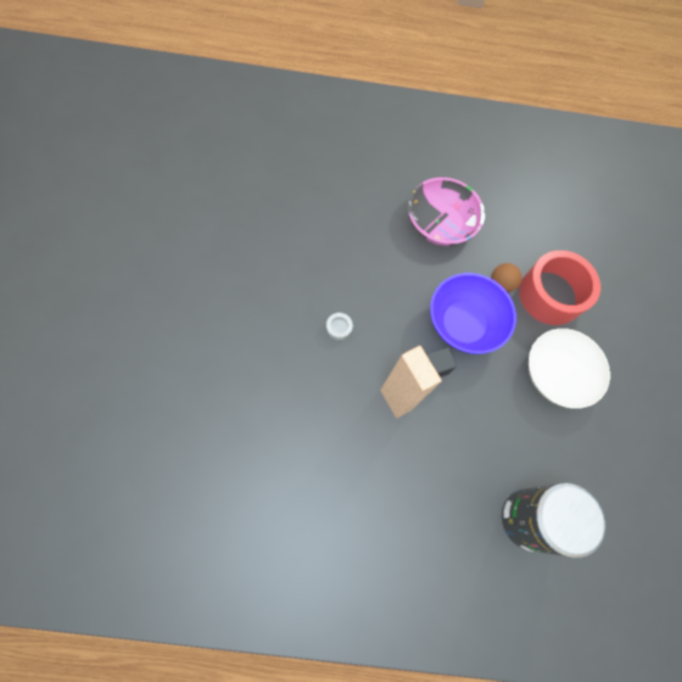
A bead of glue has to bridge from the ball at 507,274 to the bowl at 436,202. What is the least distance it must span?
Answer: Around 2 inches
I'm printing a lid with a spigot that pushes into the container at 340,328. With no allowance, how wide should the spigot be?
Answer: Around 1 inch
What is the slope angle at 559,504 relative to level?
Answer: Around 0 deg
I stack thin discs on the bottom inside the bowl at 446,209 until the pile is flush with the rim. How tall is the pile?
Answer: Around 1 inch
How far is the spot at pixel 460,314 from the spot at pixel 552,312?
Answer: Around 5 inches
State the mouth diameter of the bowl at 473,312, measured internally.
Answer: Around 4 inches
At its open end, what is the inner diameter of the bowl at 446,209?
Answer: Around 4 inches
